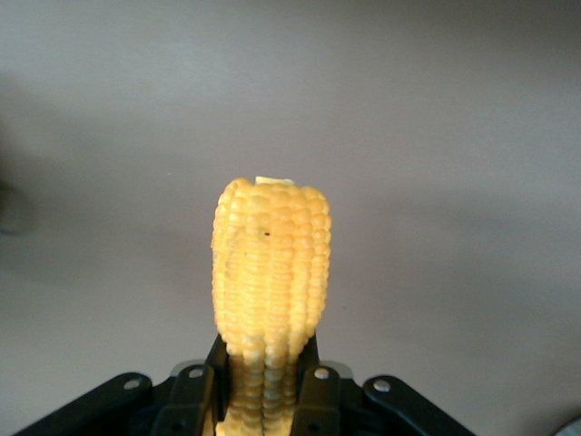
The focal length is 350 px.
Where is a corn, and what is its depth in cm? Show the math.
Position in the image: (270, 238)
Endpoints: (213, 305), (322, 308)
Size in pixels = sqrt((322 - 213)**2 + (308 - 305)**2) = 109 px
Actual size ~ 4.0 cm
Depth = focal length * actual size / size in pixels = 350 * 4.0 / 109 = 12.8 cm
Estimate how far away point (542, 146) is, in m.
0.366
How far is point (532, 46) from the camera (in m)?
0.345
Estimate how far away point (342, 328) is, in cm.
44.8
